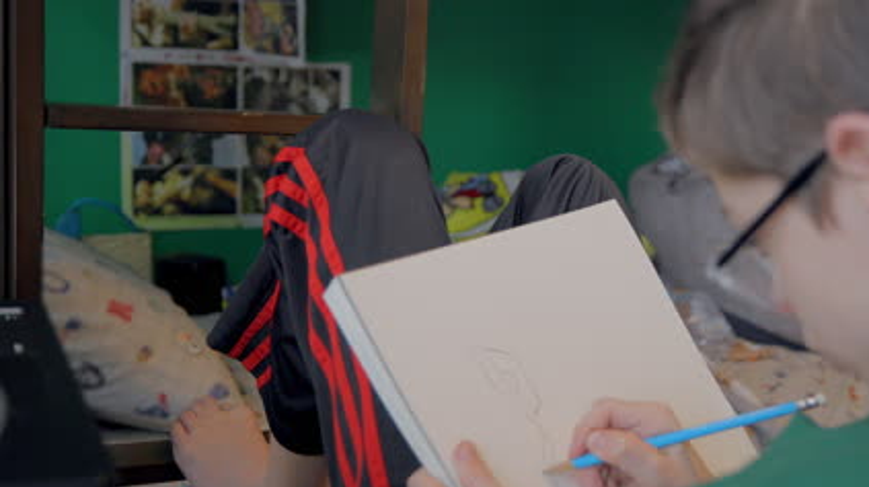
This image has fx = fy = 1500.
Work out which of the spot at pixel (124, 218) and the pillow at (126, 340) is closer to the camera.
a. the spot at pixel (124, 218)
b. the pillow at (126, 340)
b

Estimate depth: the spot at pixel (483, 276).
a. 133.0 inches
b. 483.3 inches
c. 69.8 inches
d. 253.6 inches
c

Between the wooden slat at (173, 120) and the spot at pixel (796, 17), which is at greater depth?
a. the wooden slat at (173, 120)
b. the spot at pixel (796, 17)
a

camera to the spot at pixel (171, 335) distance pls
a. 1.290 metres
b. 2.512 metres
b

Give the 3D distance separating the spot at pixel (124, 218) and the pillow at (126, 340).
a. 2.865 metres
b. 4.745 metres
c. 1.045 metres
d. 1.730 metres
c

